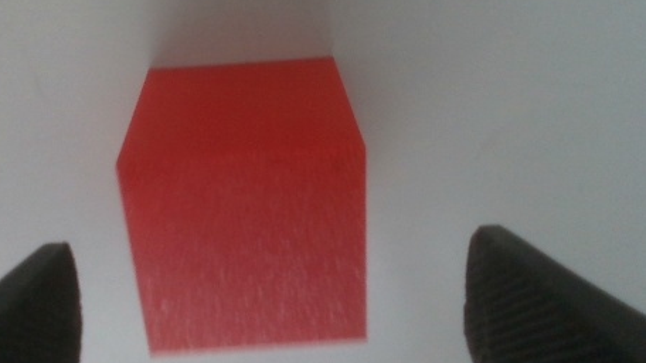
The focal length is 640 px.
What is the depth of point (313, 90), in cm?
14.7
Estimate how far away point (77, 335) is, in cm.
11.7
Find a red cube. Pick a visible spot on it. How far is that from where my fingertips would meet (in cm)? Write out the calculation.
Where the fingertips would meet: at (283, 280), depth ≈ 11.9 cm
Red cube: at (245, 206), depth ≈ 12.3 cm
Forward = object depth - fingertip depth = 12.3 - 11.9 = 0.4 cm
Right of the fingertips ≈ -0.7 cm
Down from the fingertips ≈ -1.3 cm
Total distance = √(forward² + right² + down²) = √(0.4² + (-0.7)² + (-1.3)²) = 1.5 cm
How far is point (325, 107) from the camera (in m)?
0.137
